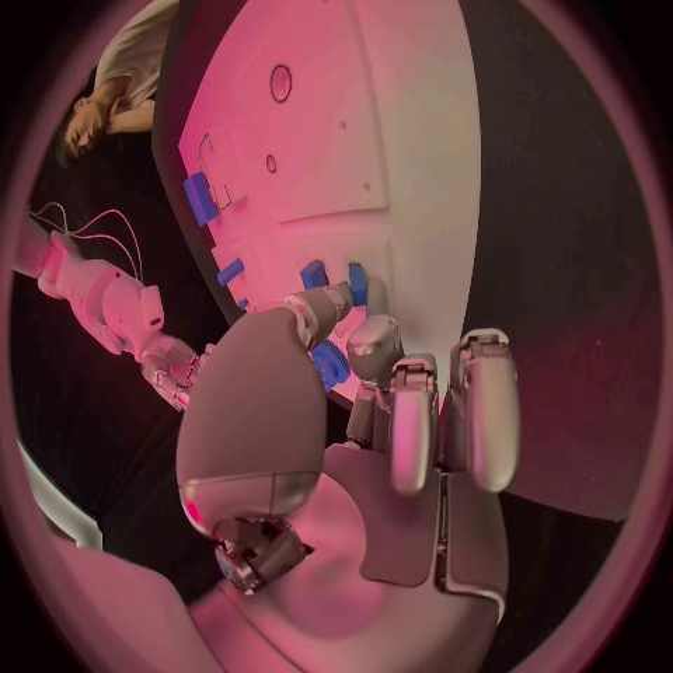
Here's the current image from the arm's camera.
1. Which lies at a shorter distance from the camera: point <403, 188> or point <283, 293>? Answer in JSON.
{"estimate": "point <403, 188>"}
2. How far apart, point to point, are the board at <408, 140> and point <440, 194>? In metres, please. Answer in JSON.
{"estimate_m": 0.03}
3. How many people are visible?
One
4. What's nearer the camera in this picture, point <419, 206> or point <272, 269>? Answer in JSON.
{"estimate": "point <419, 206>"}
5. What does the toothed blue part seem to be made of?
Plastic
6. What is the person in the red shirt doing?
The shirt is pale, not red.
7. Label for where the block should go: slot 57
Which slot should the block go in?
The block should go in slot 57.
8. From this vantage point, how far off is the board at <408, 140>? In metres, please. Answer in JSON.
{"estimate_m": 0.07}
